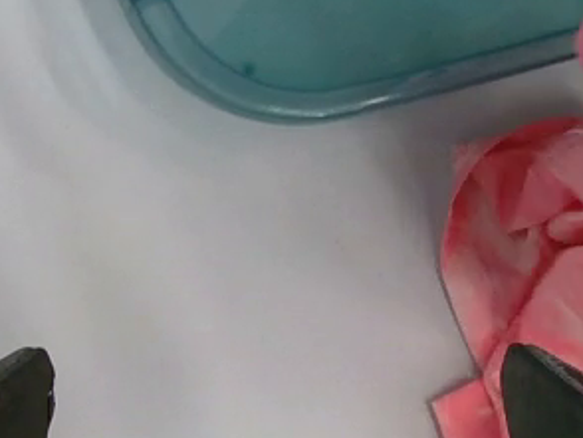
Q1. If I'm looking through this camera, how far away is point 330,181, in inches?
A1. 16.9 inches.

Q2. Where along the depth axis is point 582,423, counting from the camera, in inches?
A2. 4.3 inches.

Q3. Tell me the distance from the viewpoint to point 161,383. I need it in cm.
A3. 38.5 centimetres.

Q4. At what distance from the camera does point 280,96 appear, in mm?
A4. 346 millimetres.

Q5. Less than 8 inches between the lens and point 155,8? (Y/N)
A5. N.

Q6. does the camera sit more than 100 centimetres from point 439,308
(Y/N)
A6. N.

